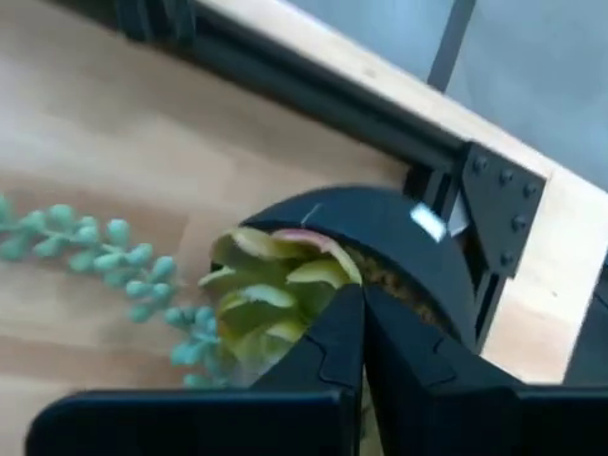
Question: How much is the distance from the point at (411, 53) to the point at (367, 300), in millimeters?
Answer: 1285

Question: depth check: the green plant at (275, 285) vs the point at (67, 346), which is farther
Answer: point at (67, 346)

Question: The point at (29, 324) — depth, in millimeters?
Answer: 168

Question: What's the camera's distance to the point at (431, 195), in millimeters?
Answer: 219

